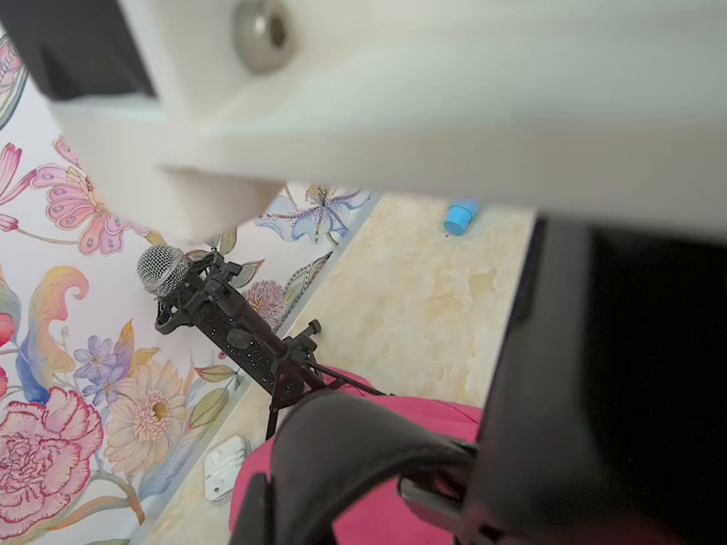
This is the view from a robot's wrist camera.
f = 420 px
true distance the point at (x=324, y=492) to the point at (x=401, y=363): 0.397 m
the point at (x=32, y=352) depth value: 0.386 m
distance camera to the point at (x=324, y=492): 0.073 m
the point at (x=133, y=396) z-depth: 0.469 m
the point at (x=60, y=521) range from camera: 0.434 m
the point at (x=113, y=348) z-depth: 0.444 m
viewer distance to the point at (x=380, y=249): 0.589 m
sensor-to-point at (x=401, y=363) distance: 0.464 m
